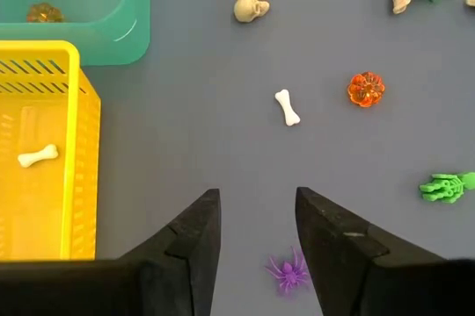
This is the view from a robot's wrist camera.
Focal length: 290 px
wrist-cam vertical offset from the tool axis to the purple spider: 8 centimeters down
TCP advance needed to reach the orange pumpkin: 12 centimeters
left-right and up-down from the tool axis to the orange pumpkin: 14 centimeters left, 8 centimeters up
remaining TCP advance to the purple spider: 6 centimeters
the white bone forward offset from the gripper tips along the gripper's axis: 8 centimeters
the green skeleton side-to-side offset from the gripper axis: 13 centimeters right
